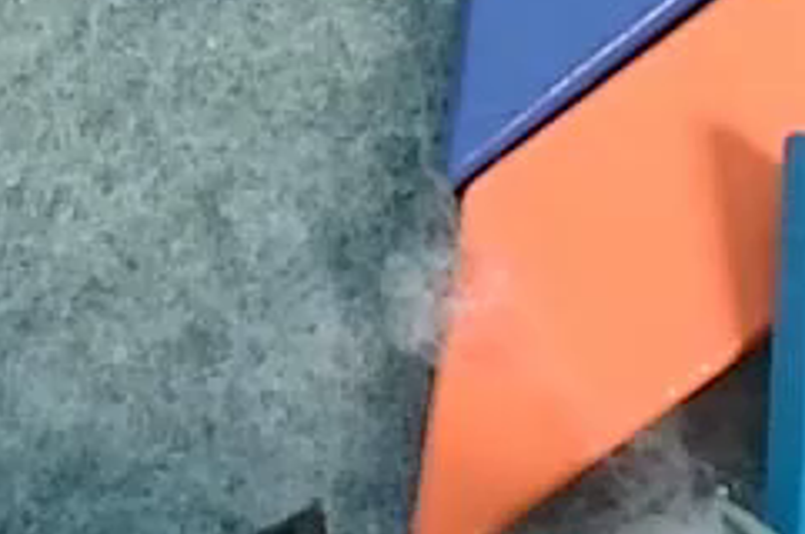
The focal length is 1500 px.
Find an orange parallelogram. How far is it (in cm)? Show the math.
Location: (616, 241)
Edge pixels: (585, 99), (760, 331)
Span in the image = sqrt((760 - 585)**2 + (331 - 99)**2) = 291 px
Real span ~ 2.4 cm
Depth = focal length * real span / span in the image = 1500 * 2.4 / 291 = 12.4 cm
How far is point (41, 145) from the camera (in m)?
0.146
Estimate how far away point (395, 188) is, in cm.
13.9
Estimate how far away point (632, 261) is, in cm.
12.5
